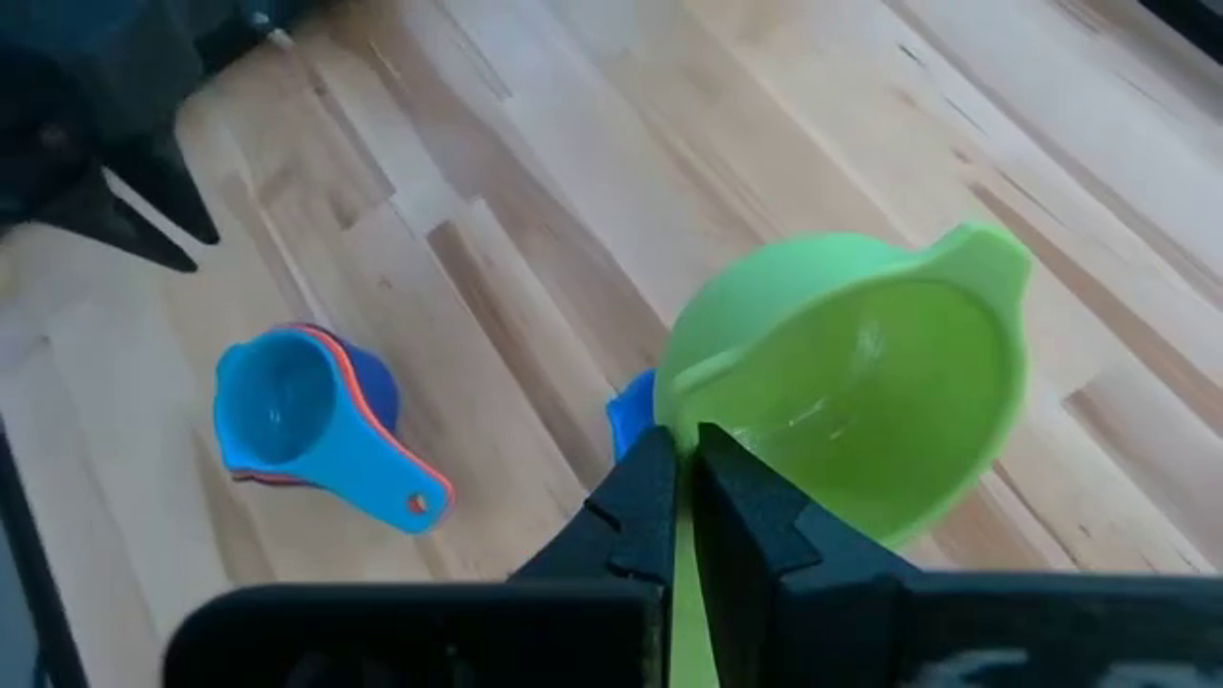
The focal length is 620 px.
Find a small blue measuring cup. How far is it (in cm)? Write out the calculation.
Position in the image: (308, 394)
Endpoints: (318, 486), (360, 351)
Size in pixels = √((360 − 318)² + (486 − 351)²) = 141 px
Physical size ≈ 7.3 cm
Depth = focal length × physical size ÷ size in pixels = 620 × 7.3 ÷ 141 = 32.1 cm
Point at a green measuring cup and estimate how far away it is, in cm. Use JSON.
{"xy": [843, 354], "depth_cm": 13.6}
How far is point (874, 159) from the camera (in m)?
0.352
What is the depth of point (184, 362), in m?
0.408
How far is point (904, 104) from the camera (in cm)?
35.6
